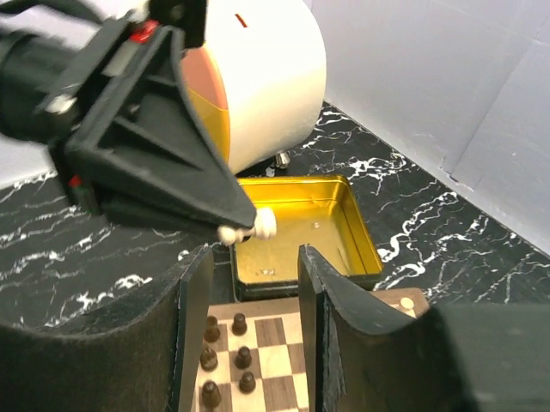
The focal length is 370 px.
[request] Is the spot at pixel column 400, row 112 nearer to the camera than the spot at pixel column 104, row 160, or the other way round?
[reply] Comparing how far the spot at pixel column 104, row 160 and the spot at pixel column 400, row 112 are from the camera, the nearer is the spot at pixel column 104, row 160.
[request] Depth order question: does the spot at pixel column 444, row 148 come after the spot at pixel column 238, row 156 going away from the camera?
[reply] Yes.
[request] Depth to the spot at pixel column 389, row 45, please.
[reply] From where the picture was taken, the spot at pixel column 389, row 45 is about 63.4 cm away.
